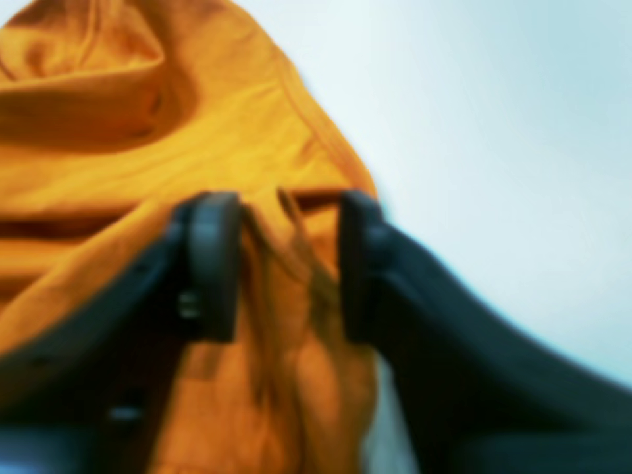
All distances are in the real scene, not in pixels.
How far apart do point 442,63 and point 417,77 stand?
0.038 ft

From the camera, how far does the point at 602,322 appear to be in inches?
4.60

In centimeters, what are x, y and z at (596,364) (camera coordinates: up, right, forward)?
(-3.8, 8.3, 11.3)

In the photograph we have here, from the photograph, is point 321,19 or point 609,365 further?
point 321,19

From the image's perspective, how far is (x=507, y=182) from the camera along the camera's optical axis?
133 mm

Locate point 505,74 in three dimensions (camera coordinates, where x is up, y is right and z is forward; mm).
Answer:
(63, 73, 146)

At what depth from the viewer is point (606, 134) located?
0.438ft

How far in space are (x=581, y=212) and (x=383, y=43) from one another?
0.100 meters

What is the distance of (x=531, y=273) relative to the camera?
12.3cm

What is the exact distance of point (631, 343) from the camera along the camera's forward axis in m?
0.114

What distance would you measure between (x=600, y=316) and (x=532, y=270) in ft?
0.072

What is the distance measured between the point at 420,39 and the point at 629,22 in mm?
76

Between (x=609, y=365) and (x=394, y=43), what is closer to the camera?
(x=609, y=365)

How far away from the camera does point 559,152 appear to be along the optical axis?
0.134m

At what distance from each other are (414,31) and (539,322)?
0.408 feet

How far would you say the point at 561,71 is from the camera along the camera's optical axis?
0.143 meters

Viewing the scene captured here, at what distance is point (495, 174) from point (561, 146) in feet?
0.080

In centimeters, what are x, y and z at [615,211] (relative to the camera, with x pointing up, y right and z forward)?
(0.8, 9.7, 12.6)

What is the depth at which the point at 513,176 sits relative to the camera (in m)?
0.134

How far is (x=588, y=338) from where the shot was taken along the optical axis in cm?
11.6
